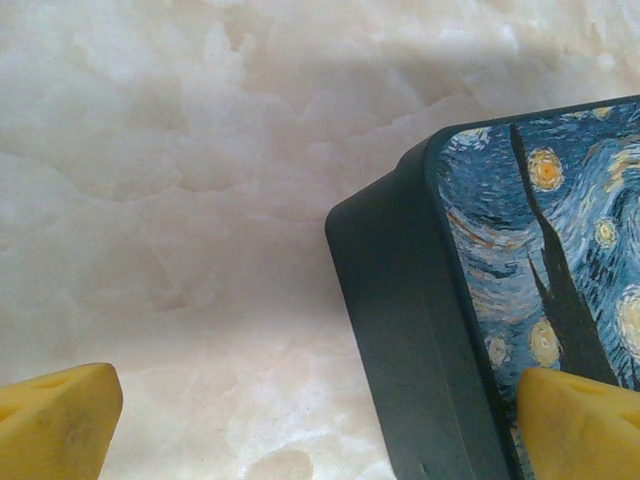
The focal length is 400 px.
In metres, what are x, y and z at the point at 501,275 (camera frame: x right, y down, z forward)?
(0.047, 0.008, 0.098)

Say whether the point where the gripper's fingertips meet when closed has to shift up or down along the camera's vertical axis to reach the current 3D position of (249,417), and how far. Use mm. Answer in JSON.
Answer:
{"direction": "down", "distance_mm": 30}

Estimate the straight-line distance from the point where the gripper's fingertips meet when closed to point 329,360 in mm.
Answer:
66

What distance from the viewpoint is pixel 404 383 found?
0.423 feet

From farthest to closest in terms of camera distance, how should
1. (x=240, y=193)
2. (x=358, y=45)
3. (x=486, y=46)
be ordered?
(x=486, y=46) > (x=358, y=45) > (x=240, y=193)

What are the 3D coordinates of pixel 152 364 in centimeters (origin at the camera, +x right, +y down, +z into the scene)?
(-5.6, 4.2, 13.7)

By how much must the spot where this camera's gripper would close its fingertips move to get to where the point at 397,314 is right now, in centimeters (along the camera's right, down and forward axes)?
(2.5, -1.2, 2.8)

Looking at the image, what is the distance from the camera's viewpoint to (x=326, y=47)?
0.593 ft

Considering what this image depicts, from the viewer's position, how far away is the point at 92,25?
0.15m

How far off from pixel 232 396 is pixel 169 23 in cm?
14.8

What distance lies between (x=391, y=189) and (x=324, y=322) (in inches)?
2.78

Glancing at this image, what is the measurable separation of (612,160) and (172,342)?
0.510ft

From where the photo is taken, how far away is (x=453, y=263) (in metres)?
0.09

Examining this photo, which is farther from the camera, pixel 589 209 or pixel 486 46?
pixel 486 46

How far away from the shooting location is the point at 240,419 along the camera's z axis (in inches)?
5.64

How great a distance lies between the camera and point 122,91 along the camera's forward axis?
0.15 m

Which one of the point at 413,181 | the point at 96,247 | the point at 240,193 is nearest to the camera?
the point at 413,181

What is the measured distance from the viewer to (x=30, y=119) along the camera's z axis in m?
0.14

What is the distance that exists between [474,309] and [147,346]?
0.11m

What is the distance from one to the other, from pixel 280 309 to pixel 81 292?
70 millimetres

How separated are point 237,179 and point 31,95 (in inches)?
3.02

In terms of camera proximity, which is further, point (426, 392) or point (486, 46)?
point (486, 46)

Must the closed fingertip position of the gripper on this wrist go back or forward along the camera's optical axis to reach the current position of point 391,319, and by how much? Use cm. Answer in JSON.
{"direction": "forward", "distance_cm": 3.3}

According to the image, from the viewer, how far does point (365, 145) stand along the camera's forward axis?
0.18 m

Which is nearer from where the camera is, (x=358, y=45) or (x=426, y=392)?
(x=426, y=392)

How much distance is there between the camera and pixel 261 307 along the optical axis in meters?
0.15

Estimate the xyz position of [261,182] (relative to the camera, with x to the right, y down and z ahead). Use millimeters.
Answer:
(-21, -25, 160)
